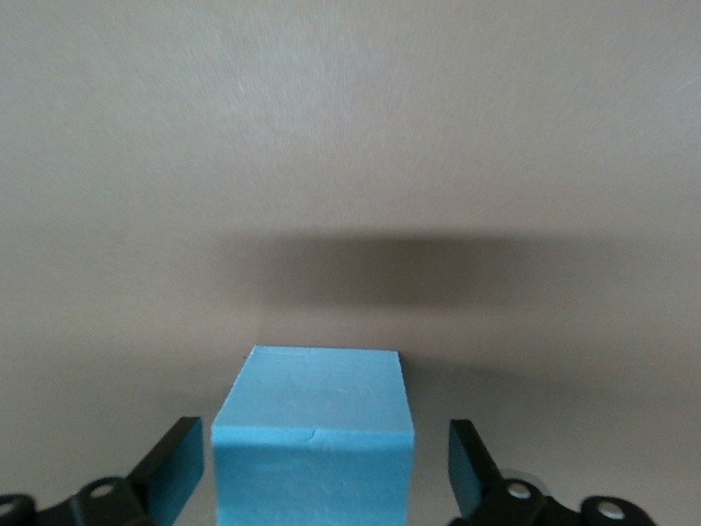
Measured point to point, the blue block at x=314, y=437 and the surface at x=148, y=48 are 0.14 meters apart.
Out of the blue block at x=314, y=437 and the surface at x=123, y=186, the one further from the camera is the surface at x=123, y=186.
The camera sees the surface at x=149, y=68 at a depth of 0.15 meters.
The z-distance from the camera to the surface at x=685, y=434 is 0.19 meters.
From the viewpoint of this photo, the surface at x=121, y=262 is 0.16 meters away.
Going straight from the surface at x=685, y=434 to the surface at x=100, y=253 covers 0.26 meters.
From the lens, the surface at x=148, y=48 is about 0.14 meters away.
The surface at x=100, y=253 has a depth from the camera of 0.16 meters.
